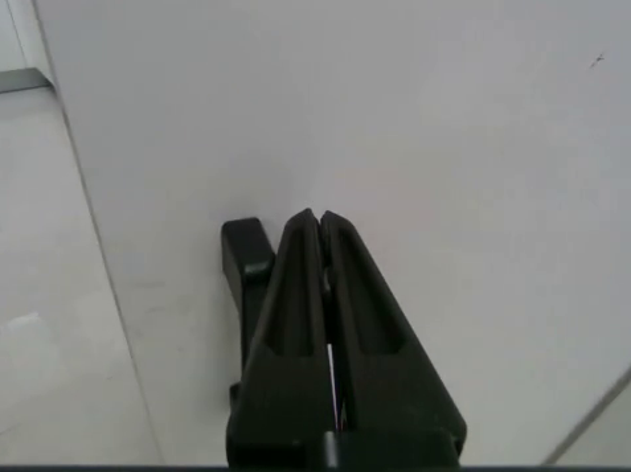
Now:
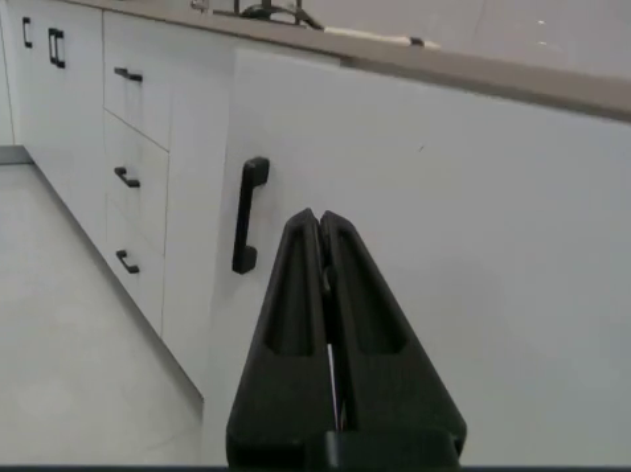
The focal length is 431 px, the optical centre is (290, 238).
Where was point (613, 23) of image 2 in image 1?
out of view
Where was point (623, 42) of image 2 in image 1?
out of view
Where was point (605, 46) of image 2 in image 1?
out of view
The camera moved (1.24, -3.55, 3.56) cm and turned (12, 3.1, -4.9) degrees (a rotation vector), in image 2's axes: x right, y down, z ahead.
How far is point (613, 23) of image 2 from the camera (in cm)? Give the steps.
Same point in image 1: out of view, so can't triangulate
Depth by eye ≈ 73.0 cm
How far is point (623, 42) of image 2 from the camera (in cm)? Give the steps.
Same point in image 1: out of view, so can't triangulate
Depth by eye ≈ 72.4 cm
